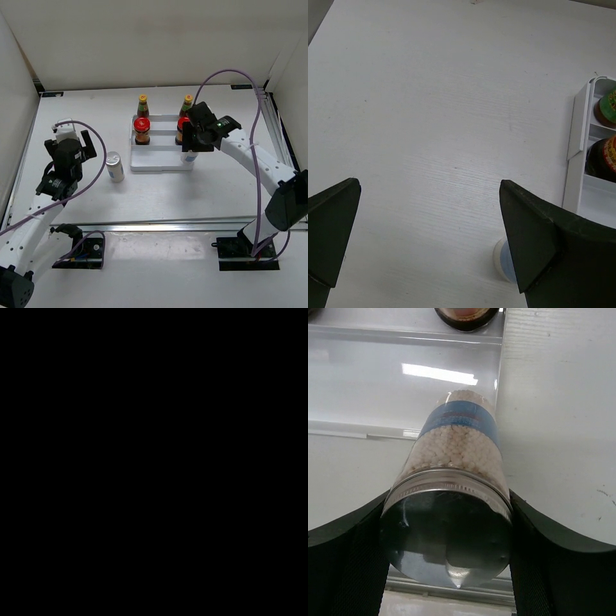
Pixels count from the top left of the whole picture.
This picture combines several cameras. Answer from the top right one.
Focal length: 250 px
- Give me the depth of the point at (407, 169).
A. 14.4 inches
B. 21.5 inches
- A
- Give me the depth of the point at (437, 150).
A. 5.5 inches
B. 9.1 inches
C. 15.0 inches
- C
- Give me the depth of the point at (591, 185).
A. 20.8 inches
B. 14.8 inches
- B
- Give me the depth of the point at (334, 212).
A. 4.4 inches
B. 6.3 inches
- A
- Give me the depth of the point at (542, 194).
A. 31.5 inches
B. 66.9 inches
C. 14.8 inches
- C
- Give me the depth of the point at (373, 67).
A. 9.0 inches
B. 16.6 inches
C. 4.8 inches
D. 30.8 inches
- B
